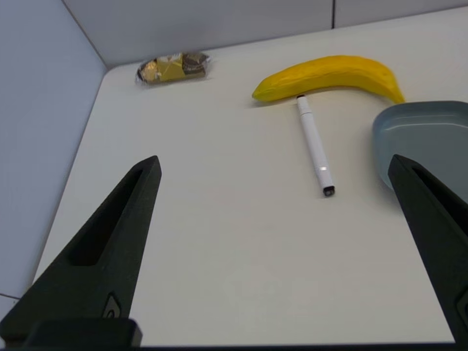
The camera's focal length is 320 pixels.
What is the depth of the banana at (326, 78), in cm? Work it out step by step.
Physical size ≈ 17.0 cm
Endpoints: (266, 78), (395, 79)
Size in the image = √((395 − 266)² + (79 − 78)²) = 129 px
Depth = focal length × physical size / size in the image = 320 × 17.0 / 129 = 42.2 cm
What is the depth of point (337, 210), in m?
0.349
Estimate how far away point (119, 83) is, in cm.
54.6
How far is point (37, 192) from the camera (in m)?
0.398
